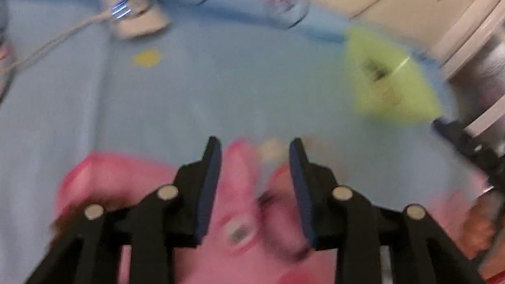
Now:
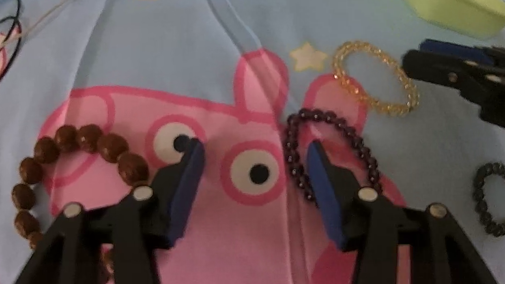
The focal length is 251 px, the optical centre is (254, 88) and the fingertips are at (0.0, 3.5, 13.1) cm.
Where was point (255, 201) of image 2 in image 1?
[237, 252]
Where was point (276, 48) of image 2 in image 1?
[252, 138]
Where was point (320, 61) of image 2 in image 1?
[281, 153]
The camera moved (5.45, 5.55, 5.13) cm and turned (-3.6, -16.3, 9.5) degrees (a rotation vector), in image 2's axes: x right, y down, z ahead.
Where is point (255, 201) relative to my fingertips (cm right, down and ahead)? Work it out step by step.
In image 1: (237, 252)
Lens distortion: large, but it has little effect on this depth
Corrected for the turn = (237, 252) rotated by (3.6, 16.3, -9.5) degrees = (335, 230)
Disparity in x = 335 − 255 = 80 px
Pixels from centre = 335 − 254 = 81 px
Depth = (focal length × move right − pixels from centre × move ahead) ÷ disparity = (251 × 5.45 − 81 × 5.13) ÷ 80 = (1367.95 − 415.53) ÷ 80 = 952.42 ÷ 80 = 11.9 cm
Right of the camera ≈ 0.1 cm
Down from the camera ≈ 5.7 cm
From the fingertips = (right, down, depth) − fingertips = (0.1, 5.7, 11.9) − (0.0, 3.5, 13.1) = (0.1, 2.2, -1.2) cm
Between the fingers? no
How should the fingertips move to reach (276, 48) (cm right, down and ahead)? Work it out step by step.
In image 1: (252, 138)
Lens distortion: small
Corrected for the turn = (252, 138) rotated by (3.6, 16.3, -9.5) degrees = (332, 117)
Disparity in y = 117 − 48 = 69 px
Pixels from centre = 117 − 88 = 29 px
Depth = (focal length × move down − pixels from centre × move ahead) ÷ disparity = (251 × 5.55 − 29 × 5.13) ÷ 69 = (1393.05 − 148.77) ÷ 69 = 1244.28 ÷ 69 = 18.0 cm
Right of the camera = (x − centre x) × depth ÷ focal length = (276 − 254) × 18.0 ÷ 251 = 1.6 cm
Down from the camera = (y − centre y) × depth ÷ focal length = (48 − 88) × 18.0 ÷ 251 = -2.9 cm
From the fingertips = (right, down, depth) − fingertips = (1.6, -2.9, 18.0) − (0.0, 3.5, 13.1) = (1.6, -6.4, 4.9) cm
Between the fingers? no
